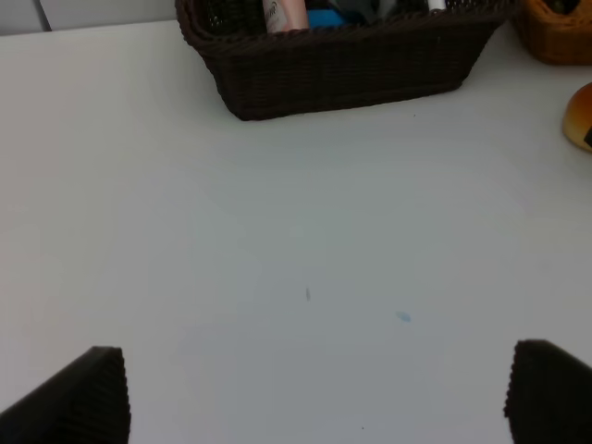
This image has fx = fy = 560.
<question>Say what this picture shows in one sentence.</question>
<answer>A mostly bare white surface with a dark woven basket of assorted items at the far side and a tan container and a rounded orange-brown object at the right.</answer>
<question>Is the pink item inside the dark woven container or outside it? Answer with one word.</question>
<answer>Inside</answer>
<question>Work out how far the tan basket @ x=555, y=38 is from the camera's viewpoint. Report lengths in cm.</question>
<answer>The depth is 55.5 centimetres.</answer>
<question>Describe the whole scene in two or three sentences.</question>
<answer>A pale, nearly empty surface fills most of the view, with a couple of small bluish marks on it. At the top is a dark brown woven basket holding several items, and a tan container and a rounded orange-brown object are partly visible at the right edge. Two black gripper fingers show in the lower corners.</answer>
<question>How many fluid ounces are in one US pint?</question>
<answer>16 fluid ounces</answer>
